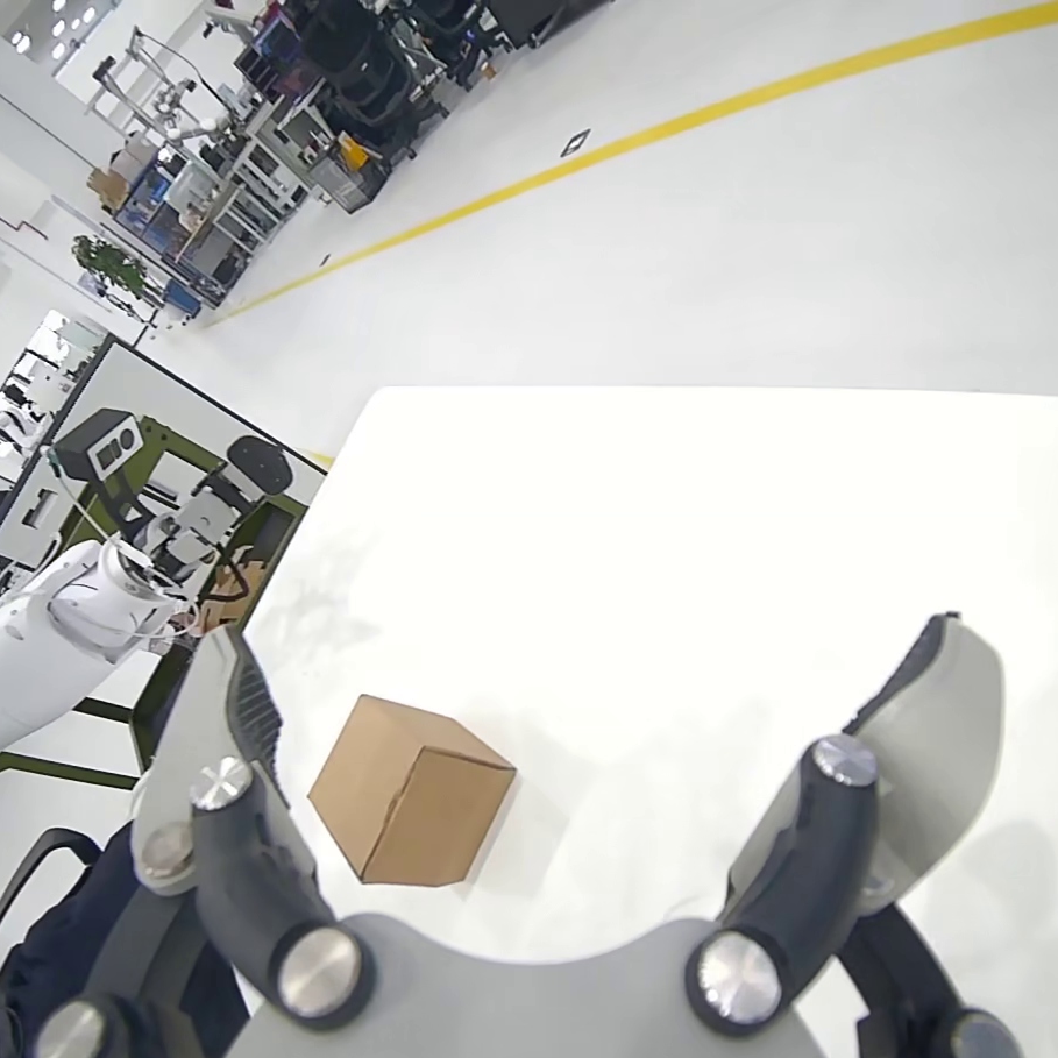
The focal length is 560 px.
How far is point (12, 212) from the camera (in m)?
4.145
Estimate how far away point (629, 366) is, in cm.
144.0
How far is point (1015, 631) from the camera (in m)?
0.222
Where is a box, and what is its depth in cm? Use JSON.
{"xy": [407, 792], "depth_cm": 31.3}
